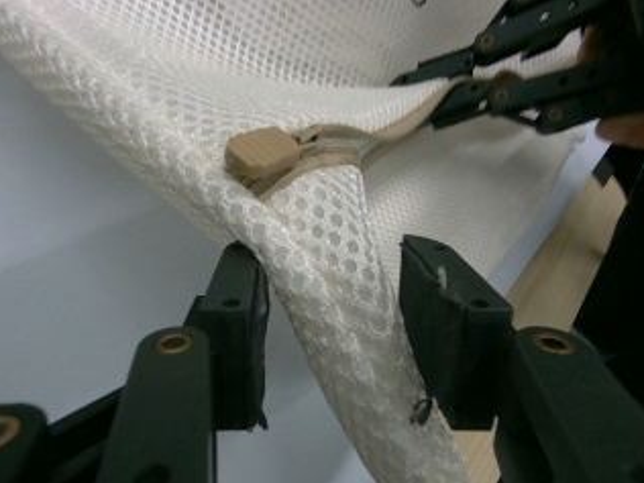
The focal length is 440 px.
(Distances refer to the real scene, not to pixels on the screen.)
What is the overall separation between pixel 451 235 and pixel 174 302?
137 mm

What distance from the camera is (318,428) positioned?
0.160 meters

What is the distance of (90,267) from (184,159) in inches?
2.66

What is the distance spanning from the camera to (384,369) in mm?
82

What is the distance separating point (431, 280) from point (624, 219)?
1.192 feet

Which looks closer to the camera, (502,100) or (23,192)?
(23,192)

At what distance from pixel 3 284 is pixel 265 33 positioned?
0.151 meters

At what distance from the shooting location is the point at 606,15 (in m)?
0.189

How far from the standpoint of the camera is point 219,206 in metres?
0.088

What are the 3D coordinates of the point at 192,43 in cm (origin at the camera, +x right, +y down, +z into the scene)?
(-5.4, -8.3, 18.2)

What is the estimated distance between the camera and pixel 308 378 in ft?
0.541

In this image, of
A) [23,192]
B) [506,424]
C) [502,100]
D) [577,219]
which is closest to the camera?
[506,424]

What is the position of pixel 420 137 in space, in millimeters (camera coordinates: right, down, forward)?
(49, -52, 223)

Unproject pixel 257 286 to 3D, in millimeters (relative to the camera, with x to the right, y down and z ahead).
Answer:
(-12, 8, 81)

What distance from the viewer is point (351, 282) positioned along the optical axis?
0.086m

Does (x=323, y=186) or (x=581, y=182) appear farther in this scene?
(x=581, y=182)

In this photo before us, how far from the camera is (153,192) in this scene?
0.158 metres

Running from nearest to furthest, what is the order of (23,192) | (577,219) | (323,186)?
1. (323,186)
2. (23,192)
3. (577,219)

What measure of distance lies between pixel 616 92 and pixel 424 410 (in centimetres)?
17.2

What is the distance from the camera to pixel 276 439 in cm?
14.9

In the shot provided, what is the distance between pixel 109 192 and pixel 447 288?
121mm

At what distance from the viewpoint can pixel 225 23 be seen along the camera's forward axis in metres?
0.195
